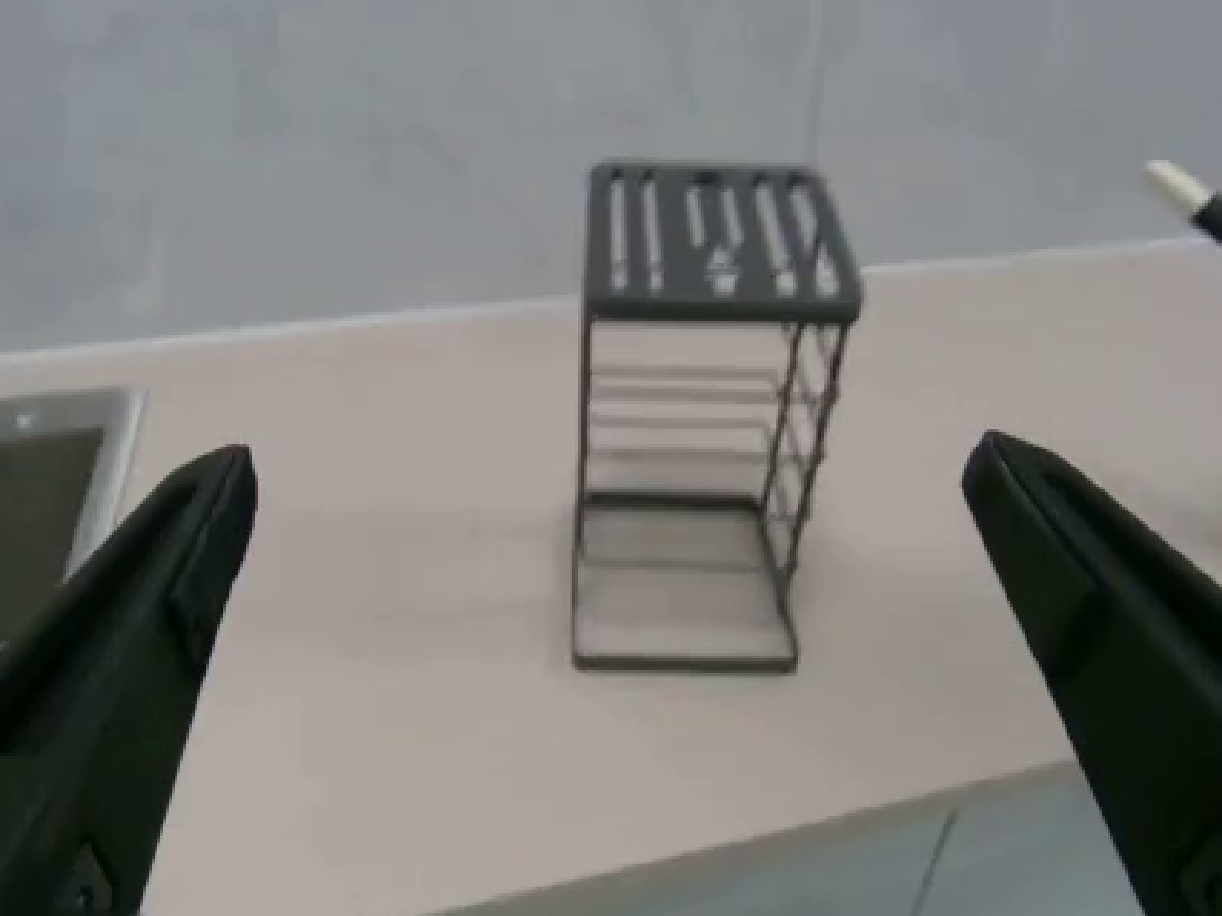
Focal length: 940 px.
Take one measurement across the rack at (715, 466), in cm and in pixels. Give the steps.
Physical span ≈ 24.5 cm
Edges: (707, 667), (728, 166)
Apparent span = √((728 - 707)² + (667 - 166)²) = 501 px
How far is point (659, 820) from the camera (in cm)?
38.7
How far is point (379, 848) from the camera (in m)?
0.373
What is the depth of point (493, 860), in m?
0.368
